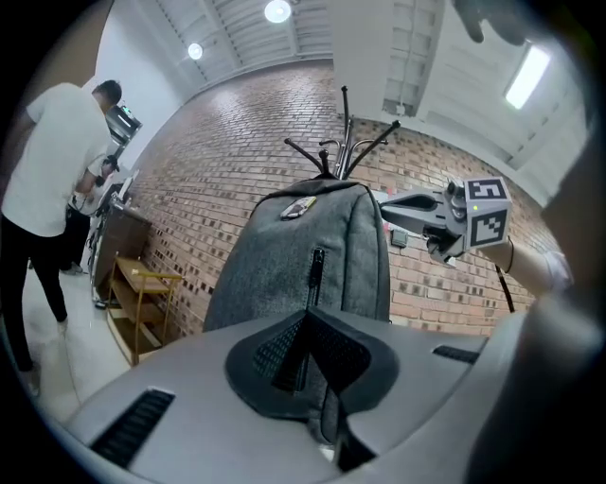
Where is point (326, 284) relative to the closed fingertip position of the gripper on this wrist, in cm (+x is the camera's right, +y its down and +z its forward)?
(1.7, -0.3, 4.8)

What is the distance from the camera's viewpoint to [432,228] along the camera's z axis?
16.9cm

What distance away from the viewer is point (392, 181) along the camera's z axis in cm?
77.4

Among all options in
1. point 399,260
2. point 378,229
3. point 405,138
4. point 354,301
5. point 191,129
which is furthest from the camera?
point 191,129

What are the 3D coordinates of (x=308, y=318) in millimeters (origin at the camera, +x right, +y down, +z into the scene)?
(3, 58, 97)

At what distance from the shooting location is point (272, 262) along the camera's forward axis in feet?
0.567

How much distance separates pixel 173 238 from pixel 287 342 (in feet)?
4.546

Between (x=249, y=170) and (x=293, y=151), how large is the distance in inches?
13.97

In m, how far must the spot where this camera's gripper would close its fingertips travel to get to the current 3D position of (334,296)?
0.049

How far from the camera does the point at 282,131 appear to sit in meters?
1.047

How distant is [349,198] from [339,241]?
0.069m

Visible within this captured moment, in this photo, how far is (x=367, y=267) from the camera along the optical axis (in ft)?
0.528

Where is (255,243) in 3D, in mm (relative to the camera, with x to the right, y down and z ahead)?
(-71, 5, 198)

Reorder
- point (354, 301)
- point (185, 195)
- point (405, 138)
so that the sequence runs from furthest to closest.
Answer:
point (185, 195), point (405, 138), point (354, 301)

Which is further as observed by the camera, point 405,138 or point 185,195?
point 185,195

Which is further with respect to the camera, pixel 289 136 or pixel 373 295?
pixel 289 136

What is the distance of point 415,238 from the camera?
2.189 ft

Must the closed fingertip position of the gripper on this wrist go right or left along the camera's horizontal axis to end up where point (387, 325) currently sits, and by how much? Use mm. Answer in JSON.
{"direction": "right", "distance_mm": 42}

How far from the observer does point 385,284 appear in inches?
6.18

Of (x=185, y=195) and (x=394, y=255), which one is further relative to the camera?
(x=185, y=195)

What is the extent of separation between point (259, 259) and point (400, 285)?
72.7cm

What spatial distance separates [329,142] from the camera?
1.632 feet

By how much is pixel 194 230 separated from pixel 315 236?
1127 millimetres

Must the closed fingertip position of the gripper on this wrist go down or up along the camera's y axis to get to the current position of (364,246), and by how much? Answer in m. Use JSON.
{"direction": "up", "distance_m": 0.045}

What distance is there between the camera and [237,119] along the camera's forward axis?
125.6 cm

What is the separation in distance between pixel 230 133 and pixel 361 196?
1666 mm

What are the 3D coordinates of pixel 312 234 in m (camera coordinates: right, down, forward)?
(0.010, -0.006, 0.176)
